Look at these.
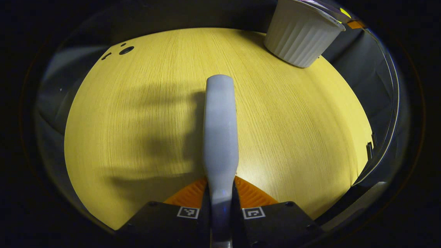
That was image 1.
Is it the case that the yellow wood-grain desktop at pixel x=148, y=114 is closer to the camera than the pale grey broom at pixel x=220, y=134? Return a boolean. false
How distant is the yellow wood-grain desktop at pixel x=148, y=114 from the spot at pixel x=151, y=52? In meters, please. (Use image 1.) In the real scene, the spot at pixel x=151, y=52 and the yellow wood-grain desktop at pixel x=148, y=114 are separated by 0.20m, point to point.
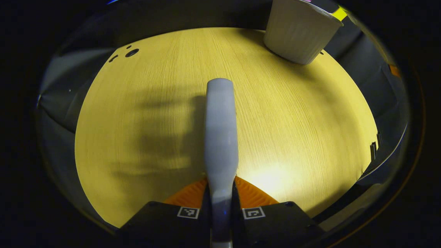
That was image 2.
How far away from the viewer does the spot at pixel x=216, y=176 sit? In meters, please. The estimated depth of the spot at pixel x=216, y=176 from the camera is 0.10m.
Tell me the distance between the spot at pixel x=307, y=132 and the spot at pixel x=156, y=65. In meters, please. The straight-line distance between the spot at pixel x=307, y=132 and the spot at pixel x=156, y=65 is 0.35m.
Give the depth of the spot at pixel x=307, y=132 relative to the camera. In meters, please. The range from the camera to the spot at pixel x=307, y=132 is 0.19m.
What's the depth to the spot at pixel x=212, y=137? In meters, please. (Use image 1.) Relative to the camera, the spot at pixel x=212, y=137 sits at a depth of 0.12m.
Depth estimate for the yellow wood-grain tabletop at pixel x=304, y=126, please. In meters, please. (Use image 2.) Relative to the camera, the yellow wood-grain tabletop at pixel x=304, y=126 sits at a depth of 0.19m.
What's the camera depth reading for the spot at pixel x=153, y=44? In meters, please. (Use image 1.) From the look of it, the spot at pixel x=153, y=44 is 0.24m from the camera.
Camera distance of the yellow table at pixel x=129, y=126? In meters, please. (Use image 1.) The estimated depth of the yellow table at pixel x=129, y=126 from the camera is 0.16m.
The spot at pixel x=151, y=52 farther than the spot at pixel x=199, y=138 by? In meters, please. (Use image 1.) The front-to-back separation from the spot at pixel x=199, y=138 back to the spot at pixel x=151, y=52 is 0.06m.
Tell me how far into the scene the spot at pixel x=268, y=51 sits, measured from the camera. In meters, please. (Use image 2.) From the look of it, the spot at pixel x=268, y=51 is 0.27m from the camera.
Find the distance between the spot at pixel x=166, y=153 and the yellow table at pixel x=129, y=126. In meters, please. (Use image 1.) The segment joining the spot at pixel x=166, y=153 and the yellow table at pixel x=129, y=126 has a length of 0.08m.
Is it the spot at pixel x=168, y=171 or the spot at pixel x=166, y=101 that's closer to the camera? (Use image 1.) Of the spot at pixel x=166, y=101 and the spot at pixel x=168, y=171, the one nearer the lens is the spot at pixel x=168, y=171.
